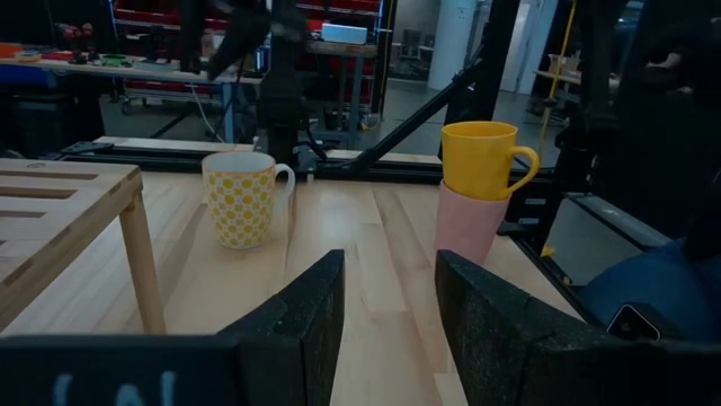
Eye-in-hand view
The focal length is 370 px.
How far should you strafe to line up with the dotted mug at pixel column 245, row 197? Reply in plain English.
Answer: Should be 5.9 inches left.
The pink mug at pixel column 471, row 223: left or right of the hand? Reply in plain English.
Answer: Right, I think.
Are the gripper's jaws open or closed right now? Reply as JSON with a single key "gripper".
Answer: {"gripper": "open"}
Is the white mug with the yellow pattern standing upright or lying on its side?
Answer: Standing upright
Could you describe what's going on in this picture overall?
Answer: A black two-fingered gripper reaches over a light wooden tabletop in what looks like a workshop or lab. A patterned mug stands on the left near a slatted wooden rack, and a yellow mug sits on top of a pink cup on the right. Behind them are black metal frame bars, workbenches and red shelving or drawers, and someone wearing a smartwatch is partly visible at the right edge.
